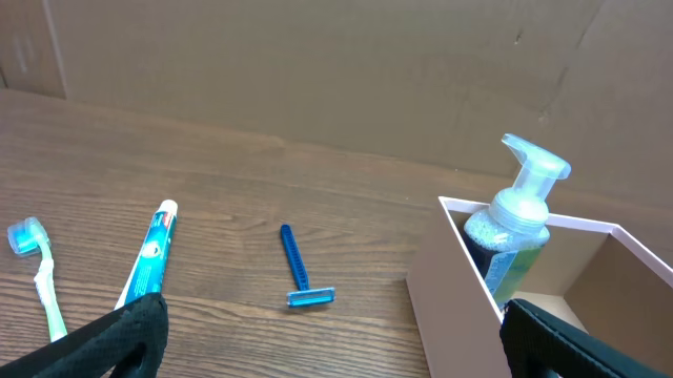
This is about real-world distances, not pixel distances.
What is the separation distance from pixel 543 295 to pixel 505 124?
32.9cm

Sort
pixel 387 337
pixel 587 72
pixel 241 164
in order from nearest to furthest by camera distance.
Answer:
pixel 387 337
pixel 241 164
pixel 587 72

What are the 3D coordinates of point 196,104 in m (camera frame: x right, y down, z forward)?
(-0.244, -0.147, 0.583)

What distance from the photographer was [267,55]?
54.0cm

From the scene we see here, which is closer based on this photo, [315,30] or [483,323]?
[483,323]

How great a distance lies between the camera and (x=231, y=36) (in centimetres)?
52.6

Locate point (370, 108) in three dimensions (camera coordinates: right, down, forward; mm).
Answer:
(55, -140, 585)

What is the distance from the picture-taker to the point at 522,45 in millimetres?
533

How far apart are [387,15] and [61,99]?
0.564 metres

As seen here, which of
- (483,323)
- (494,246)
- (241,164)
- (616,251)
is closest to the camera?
(483,323)

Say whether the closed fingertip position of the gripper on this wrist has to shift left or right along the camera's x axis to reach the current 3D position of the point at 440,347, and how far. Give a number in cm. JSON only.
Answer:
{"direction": "right", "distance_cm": 8.2}

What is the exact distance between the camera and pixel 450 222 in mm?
285

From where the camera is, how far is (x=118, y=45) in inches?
21.01

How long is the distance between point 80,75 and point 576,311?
77.9cm

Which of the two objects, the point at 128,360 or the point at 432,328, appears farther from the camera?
the point at 432,328

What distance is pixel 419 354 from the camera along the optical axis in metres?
0.285

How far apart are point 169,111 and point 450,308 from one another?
1.806 feet

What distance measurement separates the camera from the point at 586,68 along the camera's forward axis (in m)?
0.549

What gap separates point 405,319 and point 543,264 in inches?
6.41

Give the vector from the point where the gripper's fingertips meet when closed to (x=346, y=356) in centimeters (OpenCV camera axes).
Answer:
(0.7, 9.8, 17.5)

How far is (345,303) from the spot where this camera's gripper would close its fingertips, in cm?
23.2

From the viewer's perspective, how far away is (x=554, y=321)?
0.251 ft

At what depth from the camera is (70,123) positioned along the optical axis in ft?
1.683

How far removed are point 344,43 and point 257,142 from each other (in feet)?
0.702

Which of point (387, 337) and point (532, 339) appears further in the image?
point (387, 337)

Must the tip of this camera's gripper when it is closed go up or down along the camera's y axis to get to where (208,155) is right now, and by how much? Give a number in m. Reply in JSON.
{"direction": "up", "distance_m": 0.085}

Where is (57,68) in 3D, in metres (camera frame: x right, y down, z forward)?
(-0.460, -0.199, 0.553)
